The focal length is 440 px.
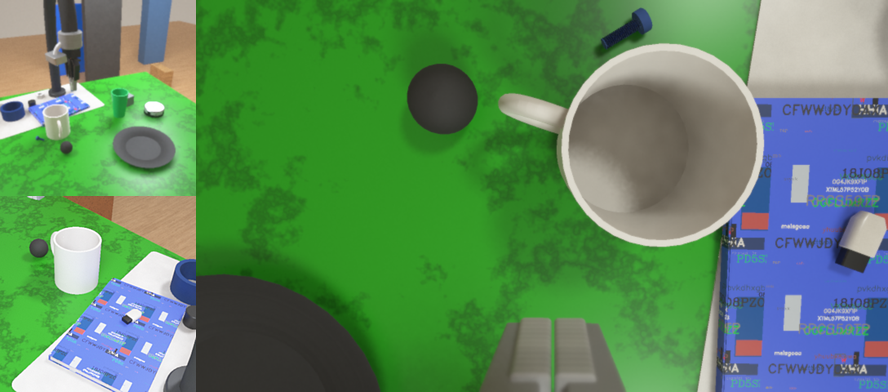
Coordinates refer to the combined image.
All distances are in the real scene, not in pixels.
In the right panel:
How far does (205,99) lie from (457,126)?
178 mm

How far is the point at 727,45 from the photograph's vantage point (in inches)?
11.37

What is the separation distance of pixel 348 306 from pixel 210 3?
221 mm

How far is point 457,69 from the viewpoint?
10.37 inches

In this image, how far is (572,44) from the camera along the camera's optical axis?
290 mm

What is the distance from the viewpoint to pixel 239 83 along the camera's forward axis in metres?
0.294

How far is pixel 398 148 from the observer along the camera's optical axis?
29.7cm

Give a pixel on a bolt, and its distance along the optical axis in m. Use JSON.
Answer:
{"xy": [629, 27], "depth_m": 0.278}

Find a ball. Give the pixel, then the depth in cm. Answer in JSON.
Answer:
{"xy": [441, 99], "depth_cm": 25.2}

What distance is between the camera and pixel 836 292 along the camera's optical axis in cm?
28.9

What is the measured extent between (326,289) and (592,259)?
0.612 feet

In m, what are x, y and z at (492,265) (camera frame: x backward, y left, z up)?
(-0.304, 0.034, -0.048)

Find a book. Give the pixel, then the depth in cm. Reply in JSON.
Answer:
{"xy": [795, 249], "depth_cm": 28.7}

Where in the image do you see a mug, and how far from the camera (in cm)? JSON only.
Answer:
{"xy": [656, 143], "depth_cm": 29.1}

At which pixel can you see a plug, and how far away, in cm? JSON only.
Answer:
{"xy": [861, 240], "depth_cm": 27.5}

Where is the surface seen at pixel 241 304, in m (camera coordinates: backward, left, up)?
(-0.296, 0.202, -0.073)

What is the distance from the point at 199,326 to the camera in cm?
30.2

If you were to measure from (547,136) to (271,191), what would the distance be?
192mm

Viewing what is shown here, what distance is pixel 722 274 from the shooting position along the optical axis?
29.7cm
